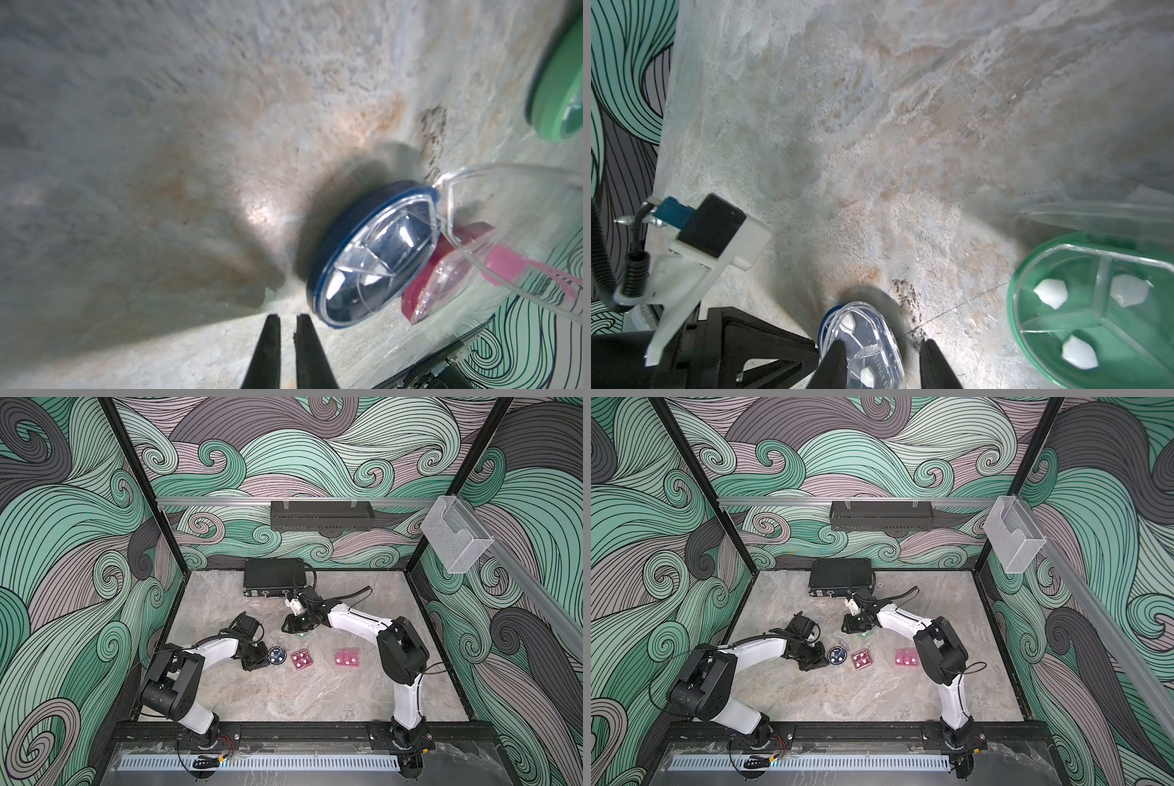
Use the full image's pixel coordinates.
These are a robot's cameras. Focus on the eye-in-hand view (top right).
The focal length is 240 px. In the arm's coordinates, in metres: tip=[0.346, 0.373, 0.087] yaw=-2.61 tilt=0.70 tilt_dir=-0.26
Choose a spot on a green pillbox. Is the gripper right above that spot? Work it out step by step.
Green pillbox: at (1109, 322)
Spot straight below the gripper: (937, 297)
Gap right in the picture ≈ 0.085 m
Gap up in the picture ≈ 0.004 m
Picture right, in the arm's axes = (cos(yaw), sin(yaw)) = (cos(-2.61), sin(-2.61)) = (-0.862, -0.507)
Picture up, in the arm's axes = (-sin(yaw), cos(yaw)) = (0.507, -0.862)
Move = gap right × picture right + gap up × picture up = 0.085 × (-0.862, -0.507) + 0.004 × (0.507, -0.862) = (-0.071, -0.047) m
Target = tip + move = (0.346, 0.373) + (-0.071, -0.047) = (0.275, 0.326) m
Length of the move = √((-0.071)² + (-0.047)²) = 0.085 m
Lined up (within 0.02 m)? 0.085 ≥ 0.02, so no
